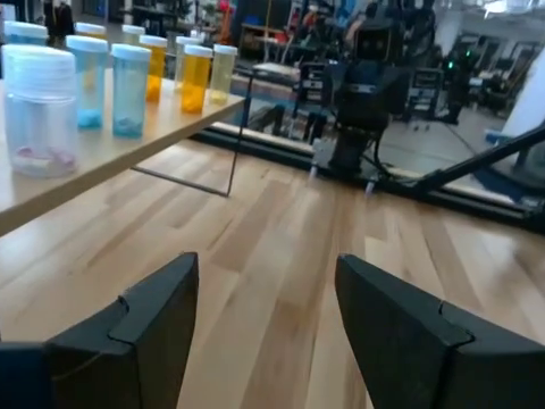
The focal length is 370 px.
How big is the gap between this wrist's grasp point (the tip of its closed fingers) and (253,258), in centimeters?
31.1

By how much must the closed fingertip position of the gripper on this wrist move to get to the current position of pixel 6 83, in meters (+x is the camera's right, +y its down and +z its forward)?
(-0.129, -0.079, 0.057)

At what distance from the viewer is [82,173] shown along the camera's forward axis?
0.648 feet

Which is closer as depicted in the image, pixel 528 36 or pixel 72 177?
pixel 72 177

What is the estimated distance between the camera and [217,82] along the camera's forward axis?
42.6 centimetres

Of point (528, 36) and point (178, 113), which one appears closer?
point (178, 113)

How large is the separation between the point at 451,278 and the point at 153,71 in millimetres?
422

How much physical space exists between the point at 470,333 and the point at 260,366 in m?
0.25

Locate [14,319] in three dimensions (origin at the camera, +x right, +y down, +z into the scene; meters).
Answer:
(-0.201, 0.090, 0.268)

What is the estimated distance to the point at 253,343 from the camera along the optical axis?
30.7 centimetres

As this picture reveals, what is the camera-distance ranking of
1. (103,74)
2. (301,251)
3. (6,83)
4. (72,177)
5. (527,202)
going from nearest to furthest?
1. (6,83)
2. (72,177)
3. (103,74)
4. (301,251)
5. (527,202)

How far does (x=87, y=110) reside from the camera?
25.6 cm

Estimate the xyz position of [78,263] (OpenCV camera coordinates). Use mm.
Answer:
(-189, 57, 343)

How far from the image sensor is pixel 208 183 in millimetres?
576

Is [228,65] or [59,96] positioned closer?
[59,96]

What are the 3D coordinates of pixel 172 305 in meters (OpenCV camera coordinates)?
(-0.020, 0.020, 0.072)

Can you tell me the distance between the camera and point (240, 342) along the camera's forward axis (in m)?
0.30

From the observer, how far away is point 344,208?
60.1cm

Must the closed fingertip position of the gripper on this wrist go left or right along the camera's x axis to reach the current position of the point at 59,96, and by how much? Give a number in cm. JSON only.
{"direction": "left", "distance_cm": 10.6}

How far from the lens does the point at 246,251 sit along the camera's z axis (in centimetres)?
42.6

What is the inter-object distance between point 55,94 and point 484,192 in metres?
0.79

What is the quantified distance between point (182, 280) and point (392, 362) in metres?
0.05

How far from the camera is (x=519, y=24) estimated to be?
11.129 ft

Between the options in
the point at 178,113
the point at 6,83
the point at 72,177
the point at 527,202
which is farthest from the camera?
the point at 527,202

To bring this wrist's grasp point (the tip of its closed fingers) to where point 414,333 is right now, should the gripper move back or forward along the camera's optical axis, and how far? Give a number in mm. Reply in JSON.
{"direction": "back", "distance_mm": 39}

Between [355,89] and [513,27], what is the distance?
147.70 inches

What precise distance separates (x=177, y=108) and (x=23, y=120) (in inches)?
8.15
